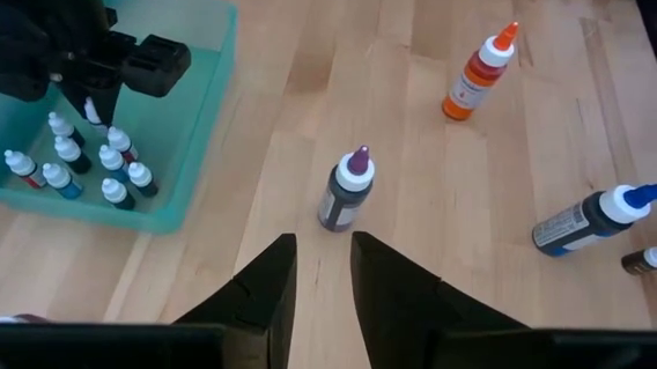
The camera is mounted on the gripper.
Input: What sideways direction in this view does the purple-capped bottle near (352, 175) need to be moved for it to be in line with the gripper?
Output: left
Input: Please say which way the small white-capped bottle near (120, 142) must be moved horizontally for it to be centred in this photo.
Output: right
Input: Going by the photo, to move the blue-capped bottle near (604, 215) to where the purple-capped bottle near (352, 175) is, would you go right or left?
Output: left
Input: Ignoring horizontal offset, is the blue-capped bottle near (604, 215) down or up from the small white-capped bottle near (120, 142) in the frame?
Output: down
